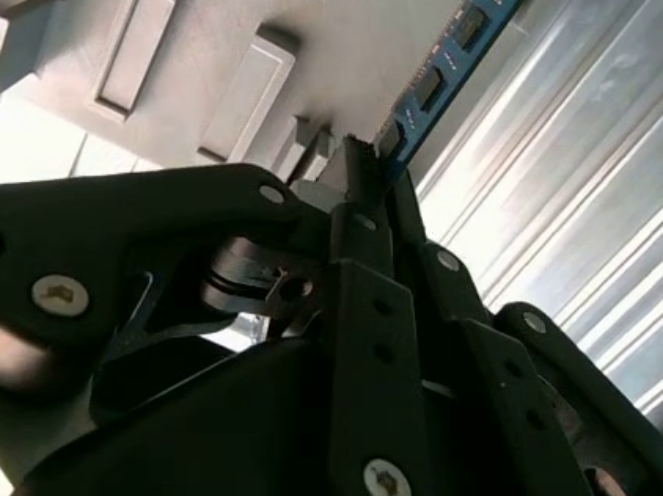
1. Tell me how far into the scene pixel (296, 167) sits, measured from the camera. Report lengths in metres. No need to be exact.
I'd say 0.25 metres.
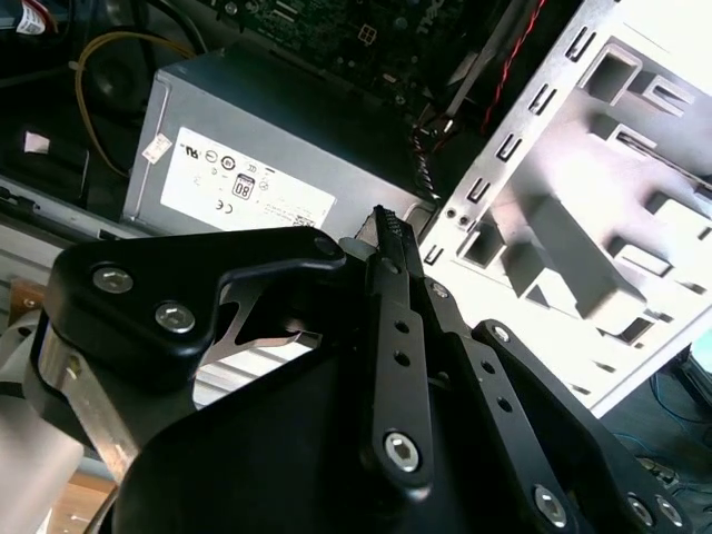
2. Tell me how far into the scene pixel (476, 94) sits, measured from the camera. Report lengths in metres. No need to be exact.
I'd say 0.19 metres.
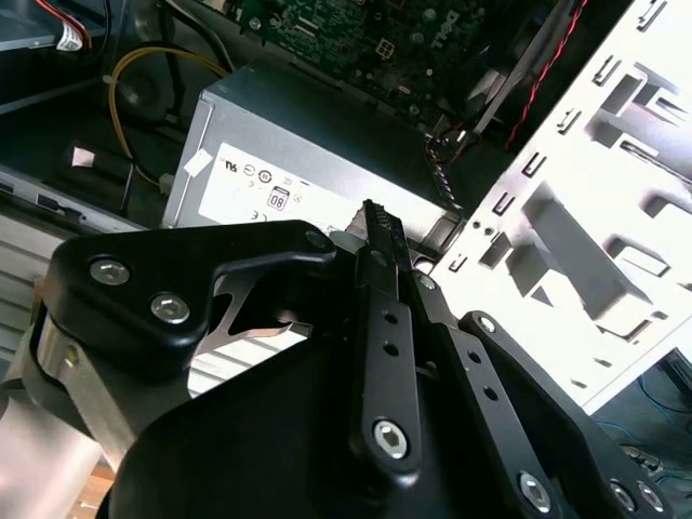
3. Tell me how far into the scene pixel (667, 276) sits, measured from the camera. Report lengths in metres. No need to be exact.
I'd say 0.40 metres.
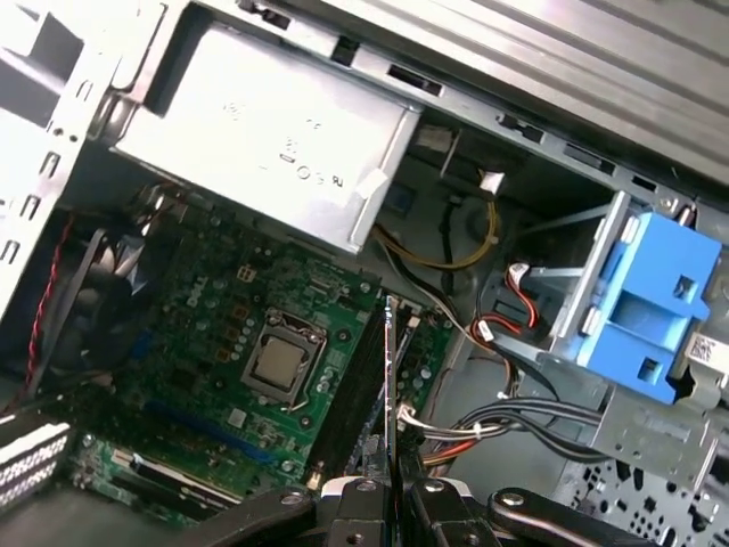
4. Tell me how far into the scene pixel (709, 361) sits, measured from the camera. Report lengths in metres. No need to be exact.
I'd say 0.22 metres.
